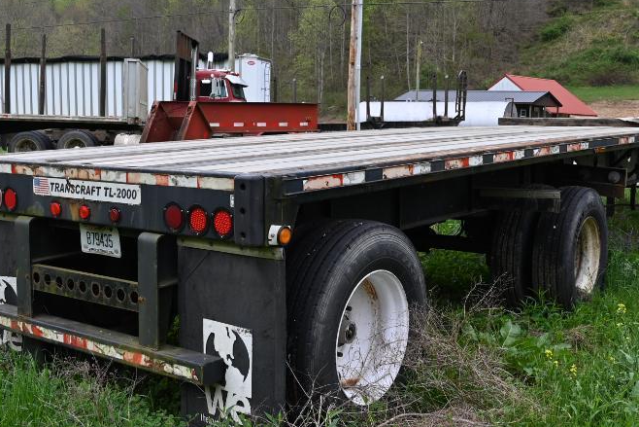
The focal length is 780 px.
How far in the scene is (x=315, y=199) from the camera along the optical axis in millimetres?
3191

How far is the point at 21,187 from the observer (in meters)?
3.78

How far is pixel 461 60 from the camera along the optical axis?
72816 millimetres

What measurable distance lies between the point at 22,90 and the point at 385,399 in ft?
95.9

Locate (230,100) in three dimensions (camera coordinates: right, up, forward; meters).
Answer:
(-1.90, 2.41, 16.52)

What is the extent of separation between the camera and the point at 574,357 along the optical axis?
14.0 feet

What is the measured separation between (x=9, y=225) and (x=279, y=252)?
1.72 meters

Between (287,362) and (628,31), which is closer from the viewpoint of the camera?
(287,362)

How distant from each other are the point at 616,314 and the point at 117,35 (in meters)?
76.3

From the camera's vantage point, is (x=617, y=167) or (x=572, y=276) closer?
(x=572, y=276)

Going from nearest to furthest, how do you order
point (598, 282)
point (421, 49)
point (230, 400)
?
point (230, 400) → point (598, 282) → point (421, 49)

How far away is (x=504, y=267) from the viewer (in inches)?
213

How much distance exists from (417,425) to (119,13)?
248ft

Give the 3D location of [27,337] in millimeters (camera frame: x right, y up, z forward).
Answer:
(-1417, -598, 3799)

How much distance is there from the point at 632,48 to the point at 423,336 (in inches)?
2920

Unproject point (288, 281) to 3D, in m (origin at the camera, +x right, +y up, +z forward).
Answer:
(-0.13, -0.29, 3.31)

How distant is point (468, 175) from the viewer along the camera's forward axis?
15.7 feet

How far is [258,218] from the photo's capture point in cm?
291

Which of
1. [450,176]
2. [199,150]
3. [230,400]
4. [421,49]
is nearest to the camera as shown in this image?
[230,400]

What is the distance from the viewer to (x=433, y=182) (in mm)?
4446

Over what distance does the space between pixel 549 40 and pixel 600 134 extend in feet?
252

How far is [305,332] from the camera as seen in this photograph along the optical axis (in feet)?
10.5

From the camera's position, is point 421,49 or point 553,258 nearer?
point 553,258
